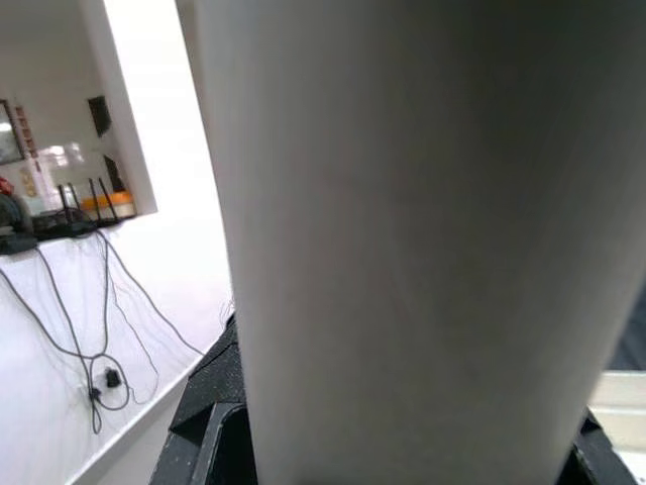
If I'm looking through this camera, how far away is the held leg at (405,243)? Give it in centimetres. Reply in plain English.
Measured from the camera, the held leg at (405,243) is 4.5cm away.
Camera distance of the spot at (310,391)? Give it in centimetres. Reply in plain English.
The spot at (310,391) sits 5.6cm from the camera.
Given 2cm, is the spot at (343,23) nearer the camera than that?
No
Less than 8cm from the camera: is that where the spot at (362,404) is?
Yes
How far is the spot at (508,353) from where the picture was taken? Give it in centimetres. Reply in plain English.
The camera is separated from the spot at (508,353) by 5.0cm.
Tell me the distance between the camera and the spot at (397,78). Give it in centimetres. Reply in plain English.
Along the camera's viewing axis, the spot at (397,78) is 4.0cm out.
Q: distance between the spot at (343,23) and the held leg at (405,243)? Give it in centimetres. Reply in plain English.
The held leg at (405,243) lies at a distance from the spot at (343,23) of about 2.3cm.
